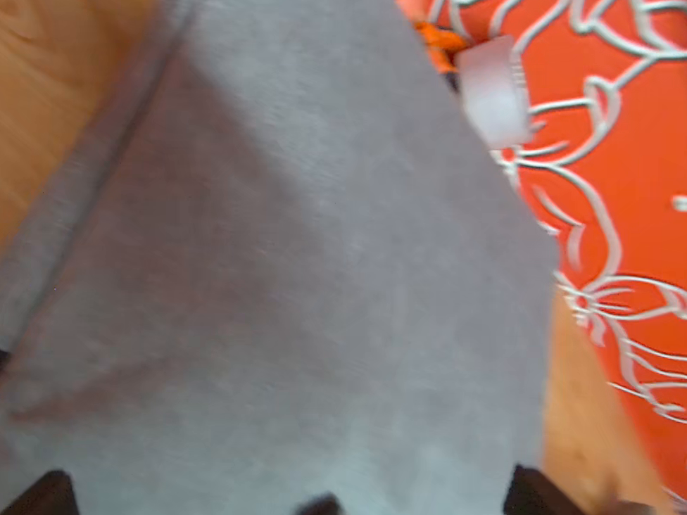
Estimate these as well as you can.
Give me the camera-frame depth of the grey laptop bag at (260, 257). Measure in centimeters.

18

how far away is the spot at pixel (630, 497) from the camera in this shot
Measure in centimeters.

68

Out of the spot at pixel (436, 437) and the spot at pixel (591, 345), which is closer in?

spot at pixel (436, 437)

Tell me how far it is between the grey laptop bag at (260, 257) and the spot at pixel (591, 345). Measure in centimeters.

62

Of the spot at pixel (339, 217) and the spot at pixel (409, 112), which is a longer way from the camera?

spot at pixel (409, 112)

